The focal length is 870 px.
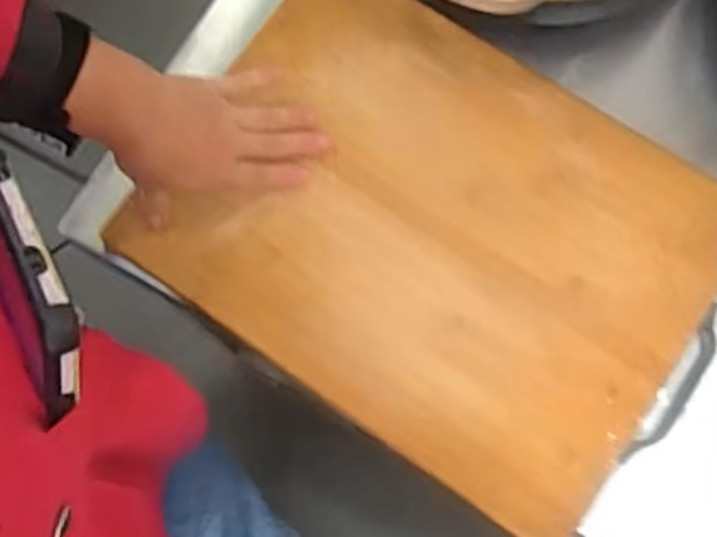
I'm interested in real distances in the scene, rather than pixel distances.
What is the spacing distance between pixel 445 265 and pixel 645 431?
0.606 ft

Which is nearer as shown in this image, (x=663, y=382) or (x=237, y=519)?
(x=663, y=382)

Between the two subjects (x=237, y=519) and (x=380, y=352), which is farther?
(x=237, y=519)

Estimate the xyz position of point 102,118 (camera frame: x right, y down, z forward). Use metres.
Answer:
(-0.156, -0.091, 0.528)

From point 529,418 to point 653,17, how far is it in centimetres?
35.7

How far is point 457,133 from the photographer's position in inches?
26.43

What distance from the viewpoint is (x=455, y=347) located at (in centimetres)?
64.0

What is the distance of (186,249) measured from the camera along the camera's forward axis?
64.7 cm

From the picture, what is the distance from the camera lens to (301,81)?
0.67m

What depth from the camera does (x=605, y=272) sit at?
64.7 cm

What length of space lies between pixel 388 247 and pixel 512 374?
0.423 ft

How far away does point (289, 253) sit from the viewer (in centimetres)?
64.8

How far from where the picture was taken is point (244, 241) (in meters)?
0.65

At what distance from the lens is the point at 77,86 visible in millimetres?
512

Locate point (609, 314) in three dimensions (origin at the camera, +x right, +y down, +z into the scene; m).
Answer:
(0.183, 0.034, 0.642)

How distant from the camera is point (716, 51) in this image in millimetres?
716

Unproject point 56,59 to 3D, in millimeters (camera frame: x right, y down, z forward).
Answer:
(-179, -124, 509)

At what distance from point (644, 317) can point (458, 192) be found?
0.532ft

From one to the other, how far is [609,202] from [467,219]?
0.350 ft

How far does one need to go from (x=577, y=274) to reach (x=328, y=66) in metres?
0.25
